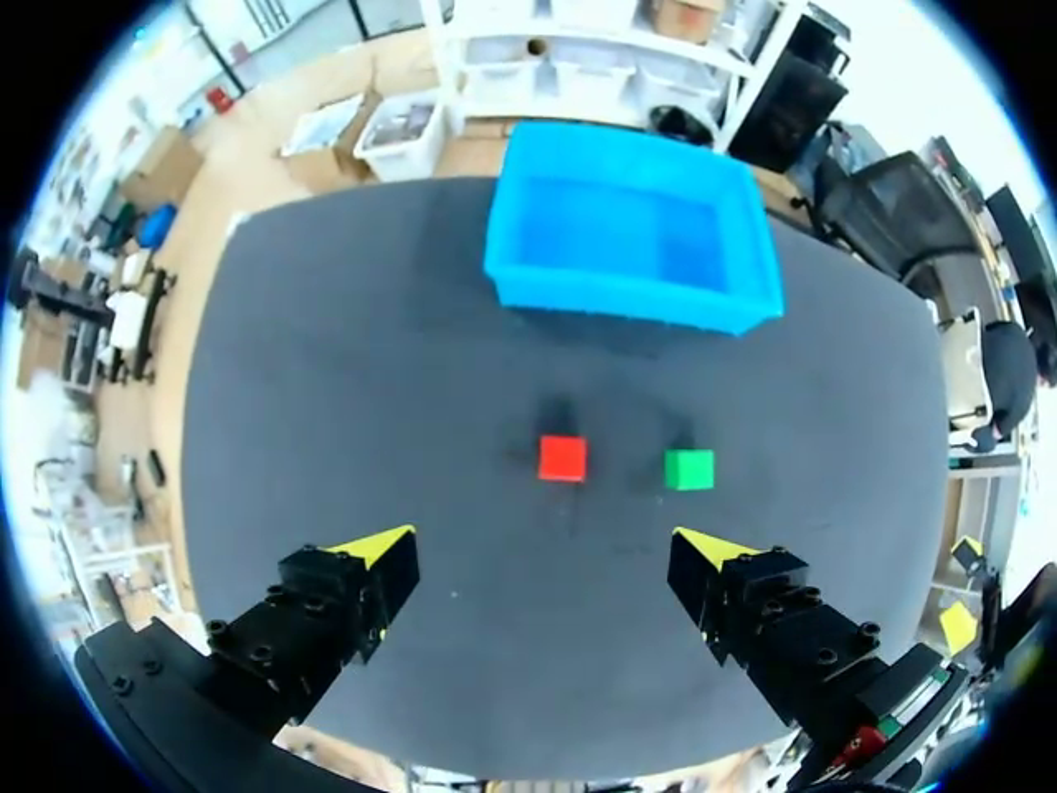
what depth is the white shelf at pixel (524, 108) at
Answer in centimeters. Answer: ~98.8 centimetres
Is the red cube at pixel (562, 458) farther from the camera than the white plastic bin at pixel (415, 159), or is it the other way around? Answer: the white plastic bin
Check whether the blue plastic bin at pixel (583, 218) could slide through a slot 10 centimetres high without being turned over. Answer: yes
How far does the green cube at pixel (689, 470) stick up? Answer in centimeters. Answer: ~2.9 centimetres
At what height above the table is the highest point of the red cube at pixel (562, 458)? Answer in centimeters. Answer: ~2.8 centimetres
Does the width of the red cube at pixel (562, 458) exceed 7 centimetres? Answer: no
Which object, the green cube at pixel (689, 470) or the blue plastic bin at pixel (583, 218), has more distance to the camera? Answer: the blue plastic bin
